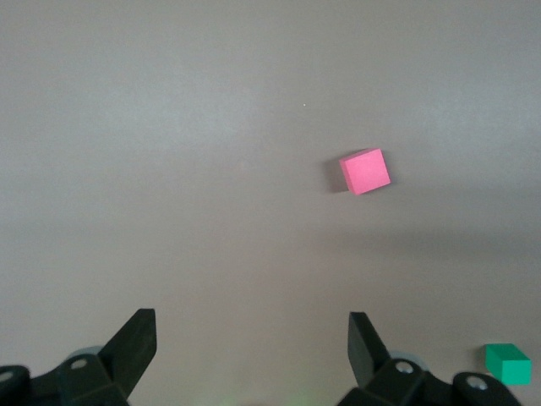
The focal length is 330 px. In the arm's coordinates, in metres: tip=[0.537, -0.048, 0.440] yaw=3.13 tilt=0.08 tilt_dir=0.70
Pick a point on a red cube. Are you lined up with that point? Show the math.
Red cube: pixel (365, 170)
Going straight down, the gripper lands at: (282, 206)
Offset right in the image ≈ 0.136 m
Offset up in the image ≈ 0.067 m
Image right, in the arm's axes = (cos(yaw), sin(yaw)) = (cos(3.13), sin(3.13)) = (-1.000, 0.012)
Image up, in the arm's axes = (-sin(yaw), cos(yaw)) = (-0.012, -1.000)
Move = offset right × image right + offset up × image up = 0.136 × (-1.000, 0.012) + 0.067 × (-0.012, -1.000) = (-0.137, -0.065) m
Target = tip + move = (0.537, -0.048) + (-0.137, -0.065) = (0.400, -0.113) m
Length of the move = √((-0.137)² + (-0.065)²) = 0.152 m
Lined up (within 0.02 m)? 0.152 ≥ 0.02, so no
